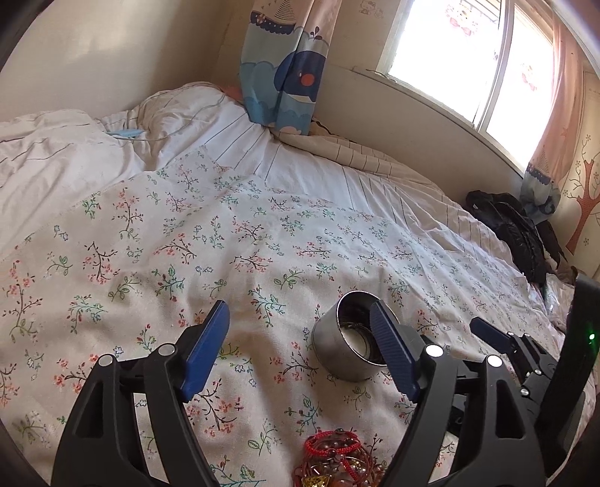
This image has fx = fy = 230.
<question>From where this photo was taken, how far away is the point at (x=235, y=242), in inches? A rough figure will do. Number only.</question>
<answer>14</answer>
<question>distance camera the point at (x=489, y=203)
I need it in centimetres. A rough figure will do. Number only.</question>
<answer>79</answer>
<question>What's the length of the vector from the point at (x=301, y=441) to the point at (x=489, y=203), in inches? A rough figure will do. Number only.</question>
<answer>45</answer>
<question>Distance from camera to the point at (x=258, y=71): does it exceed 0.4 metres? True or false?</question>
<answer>true</answer>
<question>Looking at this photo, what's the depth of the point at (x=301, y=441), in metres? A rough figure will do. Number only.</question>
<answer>0.15</answer>
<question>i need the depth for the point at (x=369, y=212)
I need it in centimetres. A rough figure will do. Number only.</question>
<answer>59</answer>
